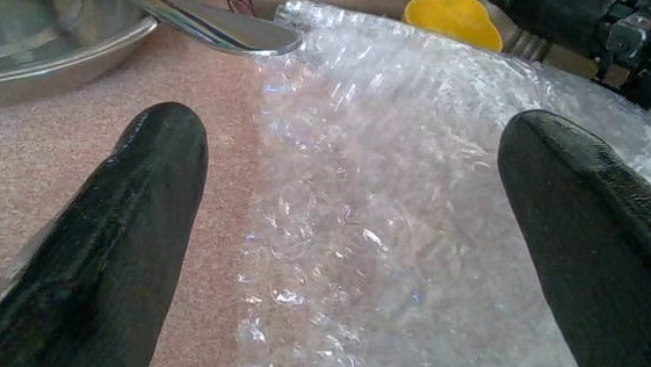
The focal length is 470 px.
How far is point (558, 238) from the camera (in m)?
0.079
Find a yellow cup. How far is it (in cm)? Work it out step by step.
Pixel: (456, 16)
Edge pixels: (410, 1), (496, 29)
Size in the image = sqrt((496 - 410)**2 + (29 - 1)**2) = 90 px
True size ~ 9.9 cm
Distance = focal length * true size / size in the image = 470 * 9.9 / 90 = 51.7 cm
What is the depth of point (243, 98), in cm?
16.0
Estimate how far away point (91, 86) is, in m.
0.156
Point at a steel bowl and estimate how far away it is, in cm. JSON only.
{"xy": [38, 31], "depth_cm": 17.6}
